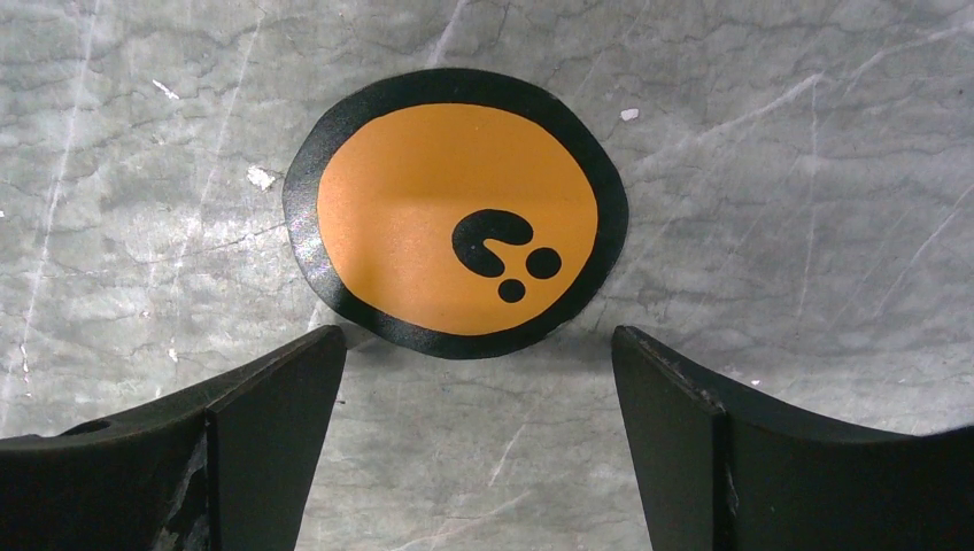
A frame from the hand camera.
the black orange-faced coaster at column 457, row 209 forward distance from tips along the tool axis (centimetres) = 1.8
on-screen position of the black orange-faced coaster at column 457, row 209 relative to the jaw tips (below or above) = above
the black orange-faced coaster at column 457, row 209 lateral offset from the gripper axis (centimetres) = 0.5 left
